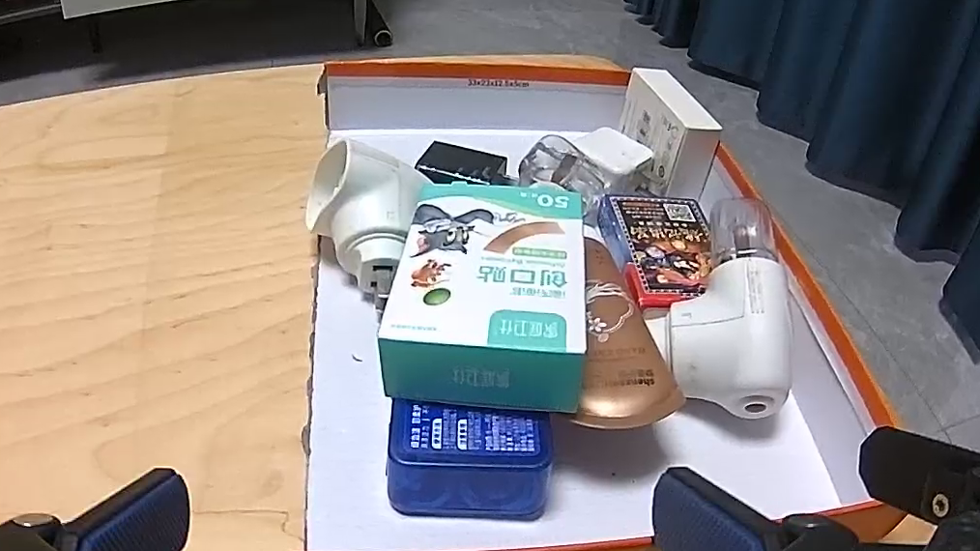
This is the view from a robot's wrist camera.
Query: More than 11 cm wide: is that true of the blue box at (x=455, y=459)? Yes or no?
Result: no
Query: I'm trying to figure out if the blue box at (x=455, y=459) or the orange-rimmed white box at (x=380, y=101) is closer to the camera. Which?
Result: the blue box
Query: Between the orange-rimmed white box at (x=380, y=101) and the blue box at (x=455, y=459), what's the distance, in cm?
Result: approximately 26 cm
